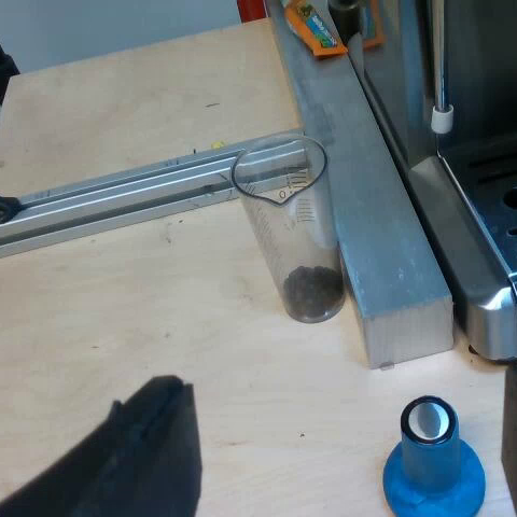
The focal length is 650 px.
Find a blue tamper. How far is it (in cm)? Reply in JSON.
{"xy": [434, 476], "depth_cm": 29.4}
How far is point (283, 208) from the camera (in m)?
0.330
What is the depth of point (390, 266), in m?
0.367
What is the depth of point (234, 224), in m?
0.485
